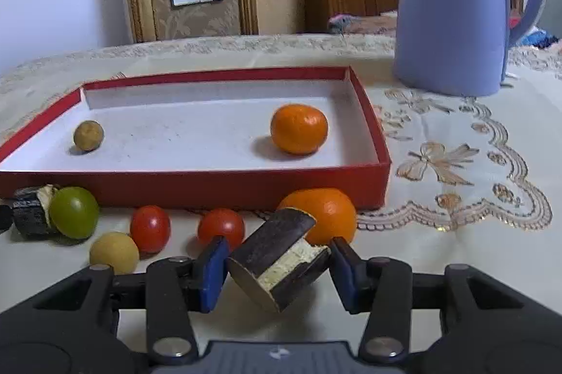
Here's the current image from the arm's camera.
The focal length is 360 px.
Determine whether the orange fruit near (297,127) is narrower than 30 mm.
No
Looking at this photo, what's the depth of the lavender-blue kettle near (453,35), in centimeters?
It's 36.3 cm away.
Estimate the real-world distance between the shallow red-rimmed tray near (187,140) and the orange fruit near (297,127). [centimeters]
Looks like 10.8 cm.
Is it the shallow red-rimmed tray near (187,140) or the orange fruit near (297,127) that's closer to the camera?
The orange fruit is closer.
